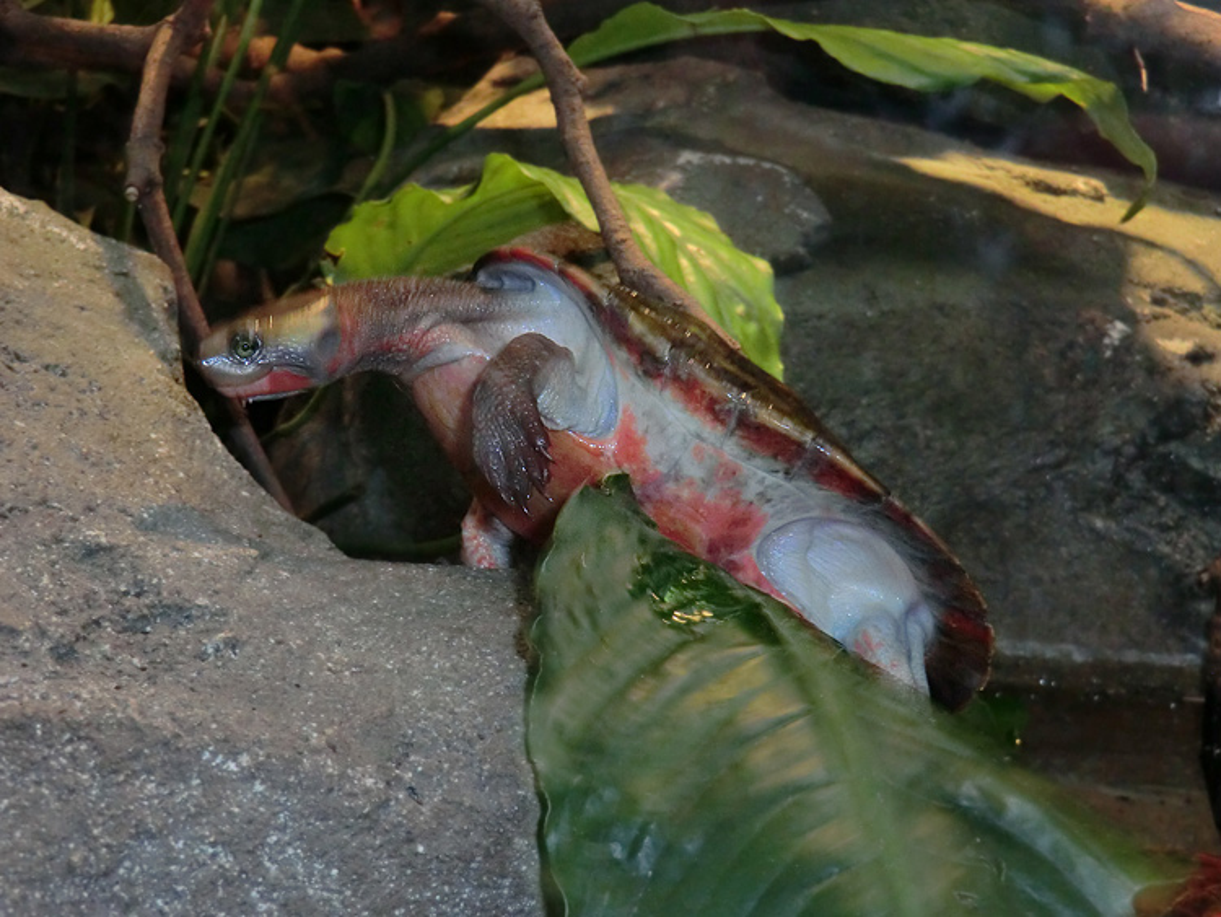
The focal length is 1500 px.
**Question:** If you measured from the camera, would point (1078, 702) or the broad green leaf located at (549, 202) be closer?
**Answer:** the broad green leaf located at (549, 202)

**Question:** Tell me how far into the scene the turtle sits, measured from the camera. Round it. Don't use digits.
**Answer:** forty-five centimetres

**Question:** What's the camera depth reading for point (468, 719)? Round it. Don't use digits.
**Answer:** thirty-five centimetres

**Question:** What is the distance between the camera and point (305, 344)? Round it. Don't use digits.
**Answer:** forty-four centimetres

